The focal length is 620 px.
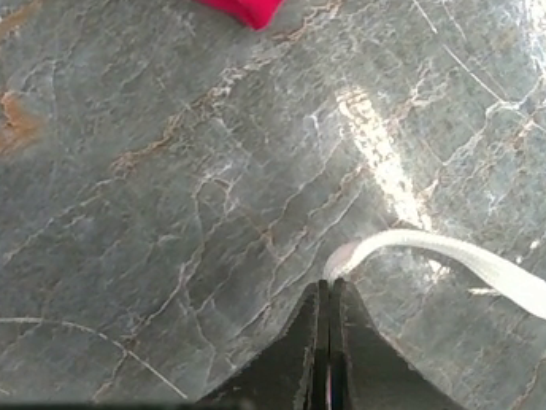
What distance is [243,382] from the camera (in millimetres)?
89

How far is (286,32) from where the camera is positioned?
0.533 feet

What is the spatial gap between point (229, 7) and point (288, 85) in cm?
2.5

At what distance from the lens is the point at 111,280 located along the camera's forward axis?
0.534ft

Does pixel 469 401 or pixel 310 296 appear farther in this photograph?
pixel 469 401

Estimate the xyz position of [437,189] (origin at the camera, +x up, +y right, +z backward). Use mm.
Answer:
(4, 48, -180)

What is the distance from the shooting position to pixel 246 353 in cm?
17.4

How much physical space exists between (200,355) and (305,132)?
0.219 ft

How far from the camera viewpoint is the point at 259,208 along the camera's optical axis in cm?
16.9

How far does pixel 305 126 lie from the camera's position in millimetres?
168

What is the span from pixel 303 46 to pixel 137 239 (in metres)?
0.066

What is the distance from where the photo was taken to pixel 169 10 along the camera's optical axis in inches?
6.12

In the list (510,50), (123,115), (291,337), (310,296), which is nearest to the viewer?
(291,337)

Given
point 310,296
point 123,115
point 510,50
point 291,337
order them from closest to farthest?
point 291,337 → point 310,296 → point 123,115 → point 510,50

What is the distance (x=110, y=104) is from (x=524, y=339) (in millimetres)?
145

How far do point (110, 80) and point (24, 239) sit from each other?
44 millimetres

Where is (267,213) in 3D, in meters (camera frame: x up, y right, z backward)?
(-0.002, -0.001, -0.169)

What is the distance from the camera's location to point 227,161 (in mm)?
165

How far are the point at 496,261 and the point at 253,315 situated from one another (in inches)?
2.99

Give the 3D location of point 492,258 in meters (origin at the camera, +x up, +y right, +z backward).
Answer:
(-0.016, 0.067, -0.185)

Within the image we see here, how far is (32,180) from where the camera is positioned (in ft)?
0.507

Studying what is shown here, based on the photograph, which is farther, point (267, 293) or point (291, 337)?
point (267, 293)
